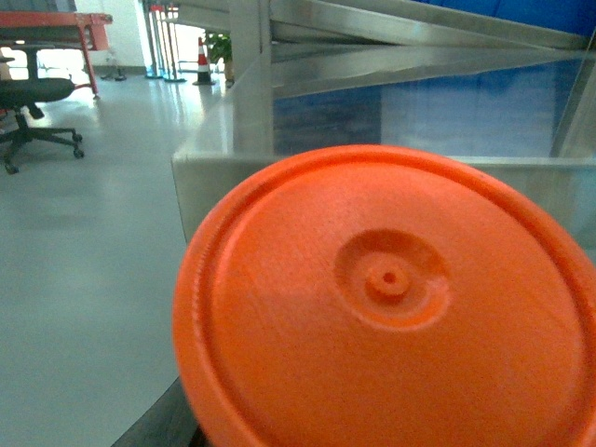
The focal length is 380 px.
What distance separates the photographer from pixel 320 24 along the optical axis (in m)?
0.649

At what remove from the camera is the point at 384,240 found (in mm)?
75

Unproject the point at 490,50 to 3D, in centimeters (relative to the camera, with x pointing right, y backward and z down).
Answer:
(33.1, -66.7, -32.7)

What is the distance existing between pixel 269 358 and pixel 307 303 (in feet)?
0.040

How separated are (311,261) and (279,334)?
0.015m

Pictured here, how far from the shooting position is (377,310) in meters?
0.069

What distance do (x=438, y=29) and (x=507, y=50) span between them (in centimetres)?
14.4

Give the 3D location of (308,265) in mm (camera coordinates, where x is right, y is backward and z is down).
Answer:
(1, -73, 6)

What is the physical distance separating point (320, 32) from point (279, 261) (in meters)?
0.695

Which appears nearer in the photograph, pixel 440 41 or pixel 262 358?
pixel 262 358

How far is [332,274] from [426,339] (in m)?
0.020

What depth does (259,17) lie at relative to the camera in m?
0.631

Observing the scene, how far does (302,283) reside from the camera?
0.072 meters

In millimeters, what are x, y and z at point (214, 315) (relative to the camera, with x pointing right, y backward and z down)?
(-17, -69, 15)

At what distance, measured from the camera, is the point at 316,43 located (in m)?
0.681

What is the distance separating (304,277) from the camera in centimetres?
7.2

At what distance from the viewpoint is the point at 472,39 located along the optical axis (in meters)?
0.658

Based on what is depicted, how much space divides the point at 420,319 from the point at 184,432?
4.8 cm

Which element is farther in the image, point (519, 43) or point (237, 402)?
point (519, 43)

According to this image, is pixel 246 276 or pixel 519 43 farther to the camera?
pixel 519 43

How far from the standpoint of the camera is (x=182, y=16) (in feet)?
2.302
